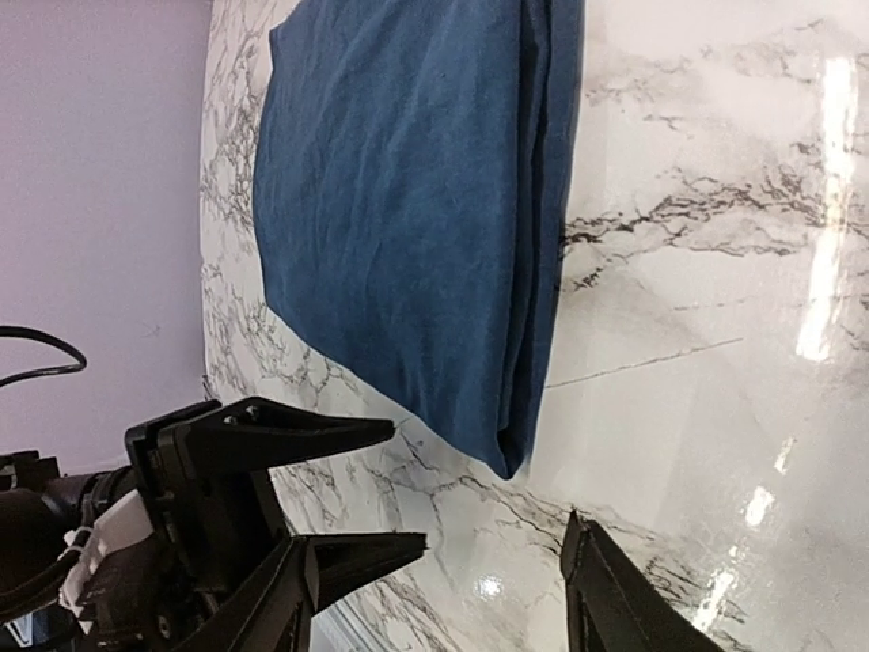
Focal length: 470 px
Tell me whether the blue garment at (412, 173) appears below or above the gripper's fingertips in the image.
In the image, the blue garment at (412, 173) is above the gripper's fingertips.

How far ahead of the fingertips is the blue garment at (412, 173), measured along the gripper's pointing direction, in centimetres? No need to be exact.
To be level with the blue garment at (412, 173), the gripper must still advance 12 centimetres.

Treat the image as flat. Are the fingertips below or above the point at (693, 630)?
In the image, the fingertips are above the point at (693, 630).

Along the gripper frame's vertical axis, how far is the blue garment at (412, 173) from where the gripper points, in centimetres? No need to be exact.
For the arm to point straight at the blue garment at (412, 173), its up/down shift in the gripper's own frame is 6 centimetres up.

